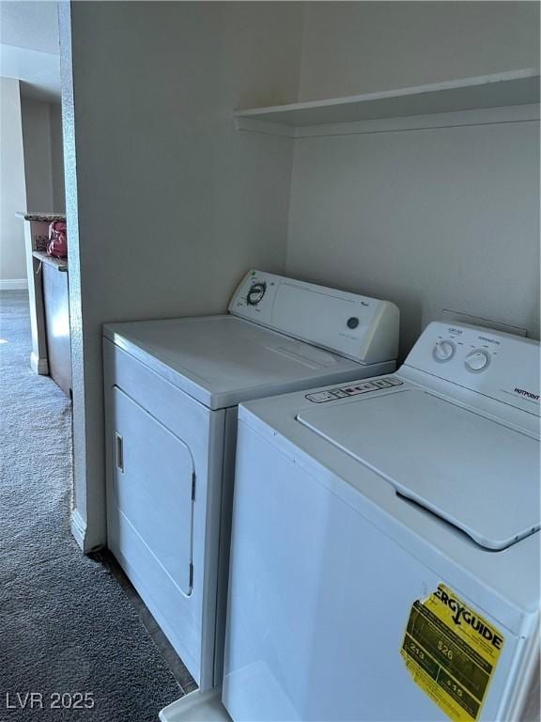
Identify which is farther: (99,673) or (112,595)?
(112,595)

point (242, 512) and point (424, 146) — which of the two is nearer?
point (242, 512)

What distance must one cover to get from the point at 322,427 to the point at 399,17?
129 cm

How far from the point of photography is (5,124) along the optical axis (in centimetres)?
594

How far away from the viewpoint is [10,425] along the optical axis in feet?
9.21

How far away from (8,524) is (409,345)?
65.5 inches

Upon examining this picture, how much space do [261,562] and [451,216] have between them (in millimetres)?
1069

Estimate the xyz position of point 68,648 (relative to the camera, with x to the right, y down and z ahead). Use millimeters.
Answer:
(-593, 841, 1507)

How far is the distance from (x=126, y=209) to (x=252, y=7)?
808mm

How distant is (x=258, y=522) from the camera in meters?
1.09

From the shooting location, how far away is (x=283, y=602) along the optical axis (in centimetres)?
104

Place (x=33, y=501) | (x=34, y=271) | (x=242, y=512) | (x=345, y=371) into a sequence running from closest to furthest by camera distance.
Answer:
(x=242, y=512)
(x=345, y=371)
(x=33, y=501)
(x=34, y=271)

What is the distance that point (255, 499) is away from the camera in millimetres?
1101

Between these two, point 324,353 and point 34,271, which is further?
point 34,271

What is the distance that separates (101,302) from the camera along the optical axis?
167cm

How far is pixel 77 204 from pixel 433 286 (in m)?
1.10

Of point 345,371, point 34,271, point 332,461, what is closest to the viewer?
point 332,461

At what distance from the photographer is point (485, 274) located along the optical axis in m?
1.40

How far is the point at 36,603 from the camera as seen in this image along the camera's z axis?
166 centimetres

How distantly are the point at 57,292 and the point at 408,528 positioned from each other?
2.81 metres

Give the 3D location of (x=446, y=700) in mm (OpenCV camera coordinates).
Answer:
(244, 470, 712)

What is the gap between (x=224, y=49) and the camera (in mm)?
1705

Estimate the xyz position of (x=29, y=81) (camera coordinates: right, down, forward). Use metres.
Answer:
(-2.86, -3.32, 6.11)
